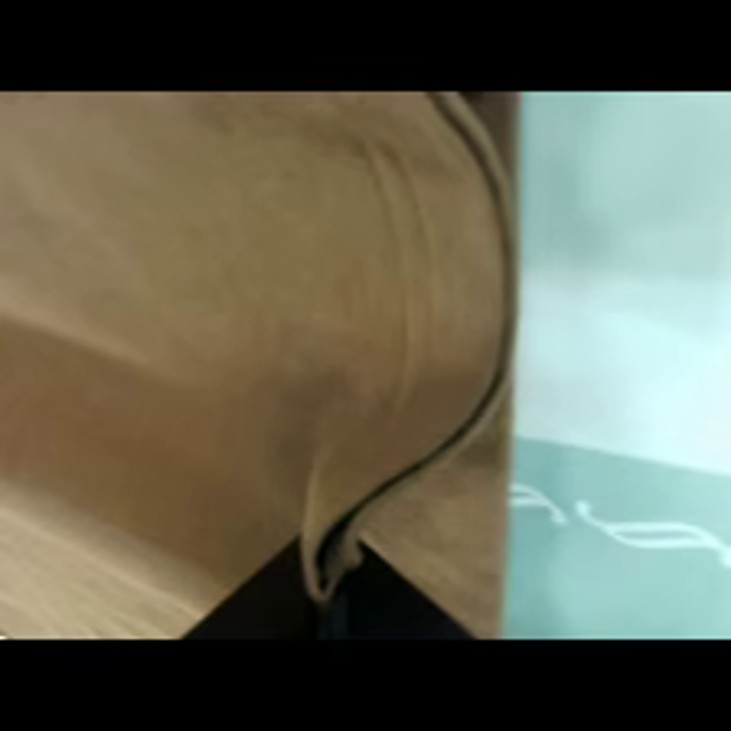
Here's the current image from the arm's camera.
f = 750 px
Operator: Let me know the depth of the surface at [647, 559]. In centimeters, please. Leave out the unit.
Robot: 18.4
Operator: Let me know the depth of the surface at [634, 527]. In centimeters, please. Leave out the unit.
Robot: 18.0
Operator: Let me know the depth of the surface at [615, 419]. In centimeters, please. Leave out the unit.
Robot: 16.4
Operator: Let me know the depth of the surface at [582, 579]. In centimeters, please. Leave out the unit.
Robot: 19.9
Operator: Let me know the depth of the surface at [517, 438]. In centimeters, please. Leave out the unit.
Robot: 18.2
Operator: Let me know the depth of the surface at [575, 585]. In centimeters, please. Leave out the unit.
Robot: 20.1
